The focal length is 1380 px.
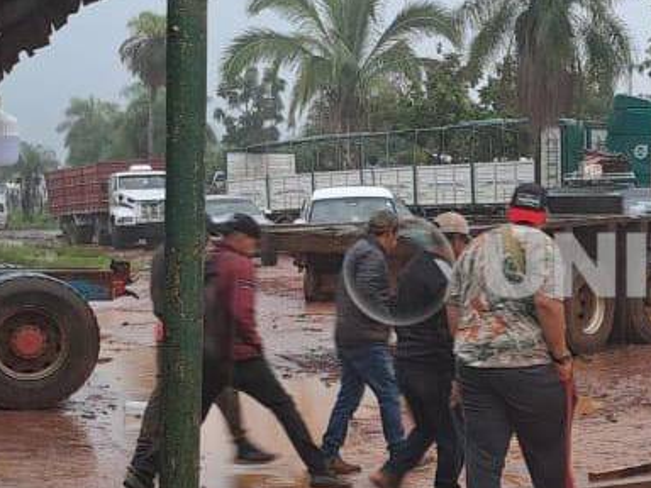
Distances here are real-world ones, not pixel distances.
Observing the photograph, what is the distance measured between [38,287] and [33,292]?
5cm

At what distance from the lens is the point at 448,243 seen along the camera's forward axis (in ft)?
23.7

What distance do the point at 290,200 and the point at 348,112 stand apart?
4.48 meters

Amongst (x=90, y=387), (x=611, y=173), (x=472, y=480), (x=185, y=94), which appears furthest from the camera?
(x=611, y=173)

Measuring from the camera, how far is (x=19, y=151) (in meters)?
6.22

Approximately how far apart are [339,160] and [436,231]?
83.8 ft

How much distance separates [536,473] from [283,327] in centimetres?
1061

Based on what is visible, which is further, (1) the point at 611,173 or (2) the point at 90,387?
(1) the point at 611,173

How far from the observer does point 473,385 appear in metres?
6.01

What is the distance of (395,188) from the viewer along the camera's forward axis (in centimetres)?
2772

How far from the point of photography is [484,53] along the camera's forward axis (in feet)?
101

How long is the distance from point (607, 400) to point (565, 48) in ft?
65.7

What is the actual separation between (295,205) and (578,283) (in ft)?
62.3

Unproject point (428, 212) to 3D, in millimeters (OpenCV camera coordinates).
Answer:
(1912, -585, 25795)

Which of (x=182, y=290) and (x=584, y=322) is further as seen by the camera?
(x=584, y=322)

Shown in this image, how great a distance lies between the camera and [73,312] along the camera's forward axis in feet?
34.5

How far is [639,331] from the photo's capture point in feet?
45.3

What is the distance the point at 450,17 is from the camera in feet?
117

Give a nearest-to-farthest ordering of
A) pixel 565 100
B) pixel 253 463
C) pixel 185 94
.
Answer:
pixel 185 94
pixel 253 463
pixel 565 100

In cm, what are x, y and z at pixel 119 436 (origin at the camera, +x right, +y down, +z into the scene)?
(-135, 130, 971)

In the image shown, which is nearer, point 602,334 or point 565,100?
point 602,334

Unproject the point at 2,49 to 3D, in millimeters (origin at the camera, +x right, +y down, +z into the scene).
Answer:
(-1266, -778, 5906)

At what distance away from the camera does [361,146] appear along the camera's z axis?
32.1 meters
